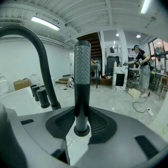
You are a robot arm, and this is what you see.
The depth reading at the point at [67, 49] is three hundred forty-seven centimetres.
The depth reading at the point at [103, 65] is two hundred seventeen centimetres.
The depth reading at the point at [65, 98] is one hundred twenty-four centimetres.
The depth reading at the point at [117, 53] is five hundred fifty-seven centimetres.
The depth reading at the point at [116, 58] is one hundred seventy-nine centimetres.
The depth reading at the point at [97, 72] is two hundred twenty-eight centimetres.
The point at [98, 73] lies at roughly two hundred seventeen centimetres from the camera.
